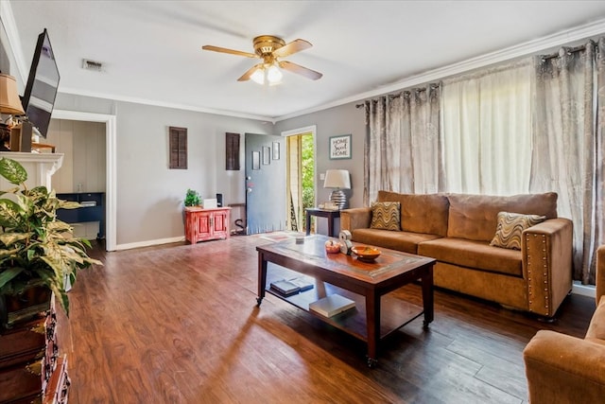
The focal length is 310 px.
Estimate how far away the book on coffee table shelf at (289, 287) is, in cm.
257.6
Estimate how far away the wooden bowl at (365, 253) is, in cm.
222.1
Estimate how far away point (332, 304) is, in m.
2.18
